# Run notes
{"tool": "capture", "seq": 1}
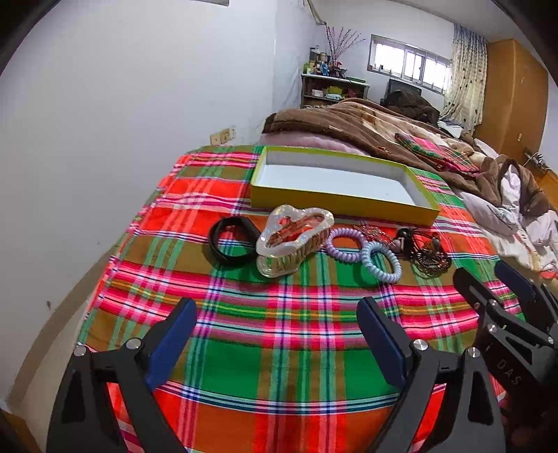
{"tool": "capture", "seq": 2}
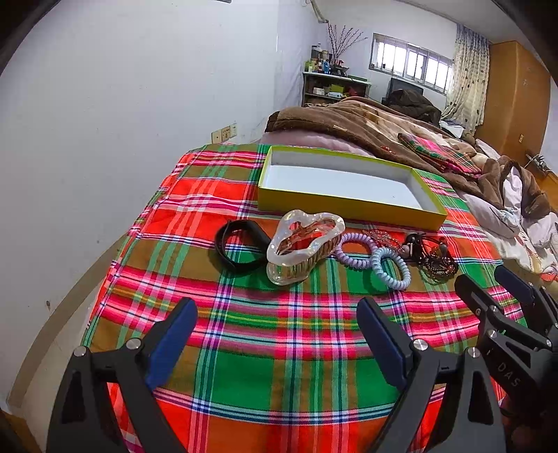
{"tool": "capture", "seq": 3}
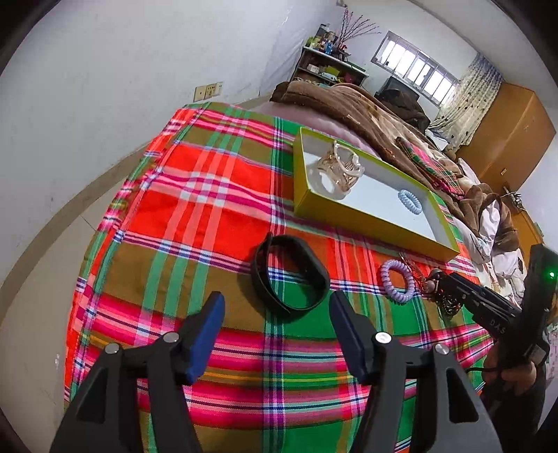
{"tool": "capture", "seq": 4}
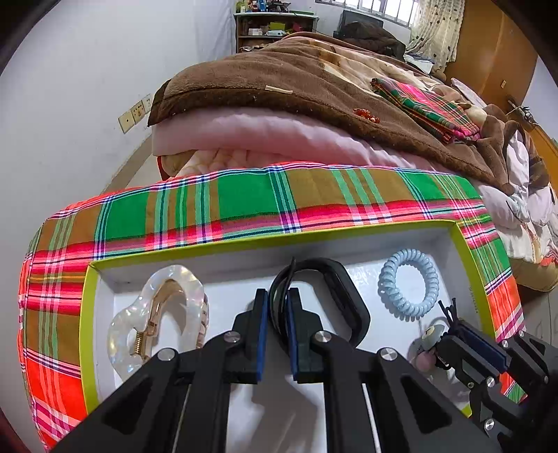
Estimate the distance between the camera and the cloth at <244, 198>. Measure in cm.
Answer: 16.5
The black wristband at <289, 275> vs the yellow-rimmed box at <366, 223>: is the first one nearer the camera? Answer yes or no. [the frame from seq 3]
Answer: Yes.
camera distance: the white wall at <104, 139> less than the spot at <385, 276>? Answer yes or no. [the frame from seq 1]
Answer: No.
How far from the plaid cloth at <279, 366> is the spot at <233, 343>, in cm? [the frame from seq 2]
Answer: 4.0
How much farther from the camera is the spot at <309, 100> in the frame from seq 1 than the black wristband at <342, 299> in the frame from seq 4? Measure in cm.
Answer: 194.2
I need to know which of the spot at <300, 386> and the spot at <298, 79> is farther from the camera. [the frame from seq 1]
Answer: spot at <298, 79>
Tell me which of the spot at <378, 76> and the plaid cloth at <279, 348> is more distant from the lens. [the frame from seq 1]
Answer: spot at <378, 76>
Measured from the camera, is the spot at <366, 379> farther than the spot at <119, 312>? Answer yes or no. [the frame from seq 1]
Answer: No.
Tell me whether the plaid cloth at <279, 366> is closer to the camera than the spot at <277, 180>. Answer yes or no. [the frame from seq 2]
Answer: Yes.
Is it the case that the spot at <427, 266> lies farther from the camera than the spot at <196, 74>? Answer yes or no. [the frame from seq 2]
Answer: No.
